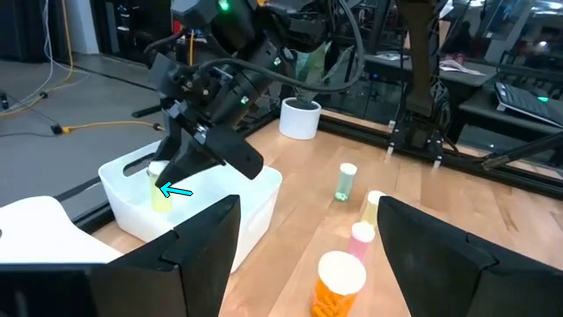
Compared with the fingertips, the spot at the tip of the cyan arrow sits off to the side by 15.1 cm left.
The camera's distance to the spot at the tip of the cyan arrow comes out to 32.7 cm.
